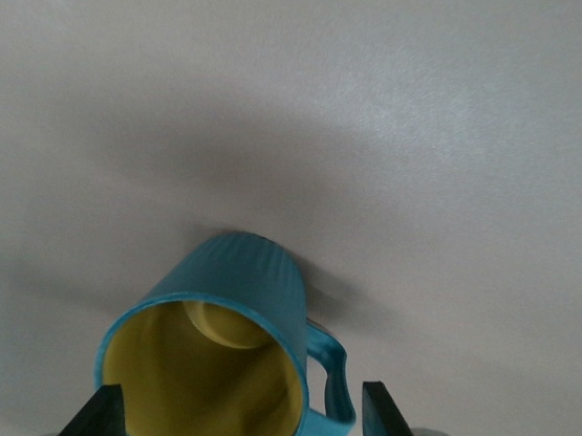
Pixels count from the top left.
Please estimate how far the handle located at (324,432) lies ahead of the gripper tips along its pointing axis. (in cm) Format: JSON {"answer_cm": 1.1}
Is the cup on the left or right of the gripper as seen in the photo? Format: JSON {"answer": "left"}
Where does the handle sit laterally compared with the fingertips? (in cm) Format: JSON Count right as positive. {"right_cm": 3.5}
